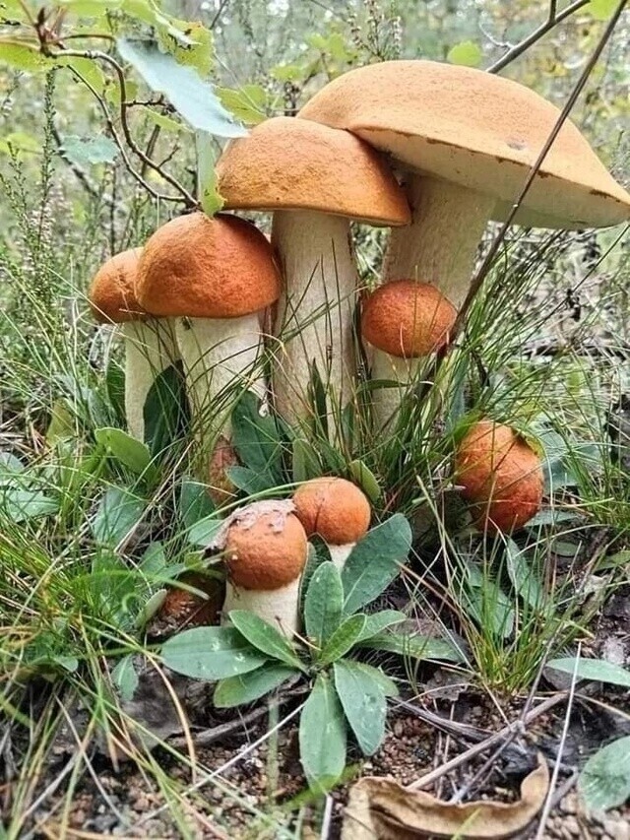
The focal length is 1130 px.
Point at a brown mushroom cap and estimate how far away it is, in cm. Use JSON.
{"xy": [309, 173], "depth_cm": 46.1}
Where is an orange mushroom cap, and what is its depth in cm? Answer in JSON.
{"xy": [207, 269], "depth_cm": 46.9}
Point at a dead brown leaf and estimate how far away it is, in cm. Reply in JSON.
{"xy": [438, 815], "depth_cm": 38.9}
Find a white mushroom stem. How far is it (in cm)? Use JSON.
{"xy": [313, 309], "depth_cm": 52.5}
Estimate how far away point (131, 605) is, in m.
0.443
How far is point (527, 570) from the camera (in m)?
0.483
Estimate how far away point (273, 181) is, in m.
0.462
